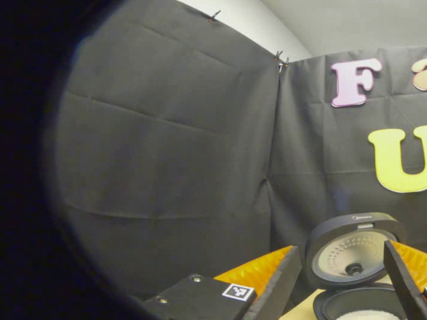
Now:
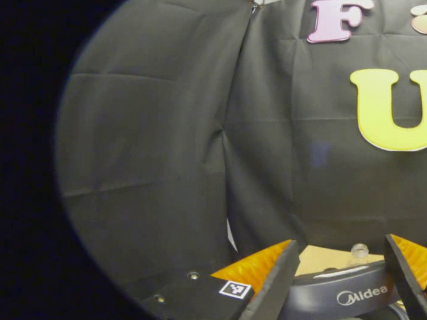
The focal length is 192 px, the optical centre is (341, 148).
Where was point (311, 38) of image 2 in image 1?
[334, 102]
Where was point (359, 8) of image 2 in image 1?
[370, 70]
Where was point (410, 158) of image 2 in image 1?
[418, 196]
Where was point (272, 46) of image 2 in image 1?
[302, 108]
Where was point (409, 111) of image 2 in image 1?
[414, 161]
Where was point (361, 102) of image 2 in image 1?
[378, 158]
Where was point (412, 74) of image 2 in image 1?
[415, 130]
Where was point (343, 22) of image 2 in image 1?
[359, 86]
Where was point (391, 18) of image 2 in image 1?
[396, 78]
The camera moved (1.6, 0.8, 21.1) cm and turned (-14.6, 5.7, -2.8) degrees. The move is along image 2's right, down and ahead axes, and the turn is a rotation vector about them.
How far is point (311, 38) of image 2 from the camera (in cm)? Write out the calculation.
Match in image 1: (334, 102)
Lens distortion: too large to triangulate
Depth ≈ 70.7 cm
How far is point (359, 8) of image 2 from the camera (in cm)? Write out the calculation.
Match in image 1: (370, 70)
Lens distortion: too large to triangulate
Depth ≈ 67.5 cm
